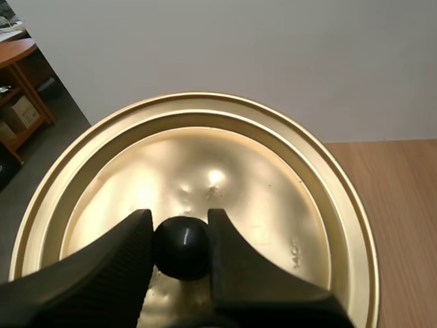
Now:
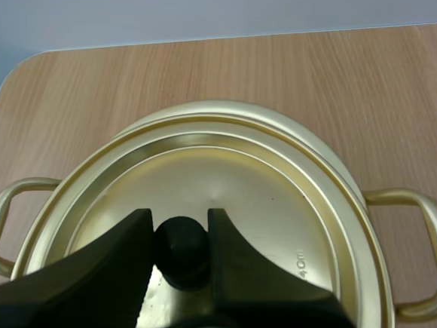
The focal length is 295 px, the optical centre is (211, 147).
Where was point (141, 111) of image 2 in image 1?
hidden
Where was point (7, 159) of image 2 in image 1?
hidden
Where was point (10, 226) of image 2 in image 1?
hidden
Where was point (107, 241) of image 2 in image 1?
on the gripper
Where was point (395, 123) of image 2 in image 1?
hidden
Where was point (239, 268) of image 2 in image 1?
on the gripper
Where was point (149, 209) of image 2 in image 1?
on the gripper
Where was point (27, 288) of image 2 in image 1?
on the gripper
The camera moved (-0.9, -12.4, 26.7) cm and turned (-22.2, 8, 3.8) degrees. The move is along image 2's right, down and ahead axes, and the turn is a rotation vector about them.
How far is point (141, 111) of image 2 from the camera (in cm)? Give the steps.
In image 1: hidden, so can't triangulate
Estimated depth ~ 27.2 cm
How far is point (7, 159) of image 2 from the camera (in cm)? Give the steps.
In image 1: hidden, so can't triangulate
Estimated depth ~ 27.4 cm
